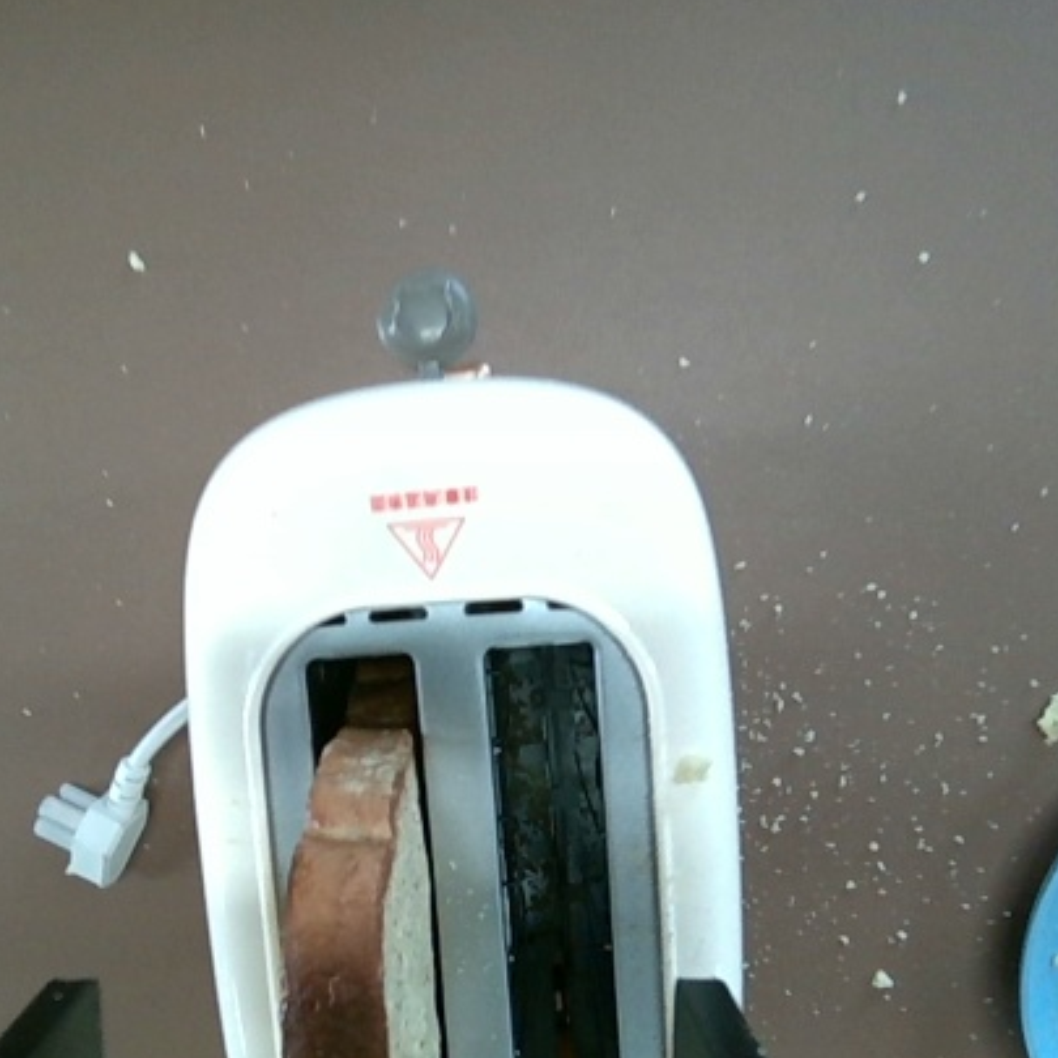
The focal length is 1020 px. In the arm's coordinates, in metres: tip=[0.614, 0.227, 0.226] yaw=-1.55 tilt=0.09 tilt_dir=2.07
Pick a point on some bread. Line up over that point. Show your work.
Bread: at (359, 1014)
Spot straight below the gripper: (394, 987)
Gap right in the image ≈ -0.005 m
Gap up in the image ≈ -0.003 m
Image right, in the arm's axes = (cos(yaw), sin(yaw)) = (cos(-1.55), sin(-1.55)) = (0.021, -1.000)
Image up, in the arm's axes = (-sin(yaw), cos(yaw)) = (1.000, 0.021)
Move = gap right × image right + gap up × image up = -0.005 × (0.021, -1.000) + (-0.003) × (1.000, 0.021) = (-0.003, 0.005) m
Goal = tip + move = (0.614, 0.227) + (-0.003, 0.005) = (0.611, 0.232) m
Length of the move = √((-0.003)² + 0.005²) = 0.006 m
Lined up already (within 0.02 m)? 0.006 < 0.02, so yes
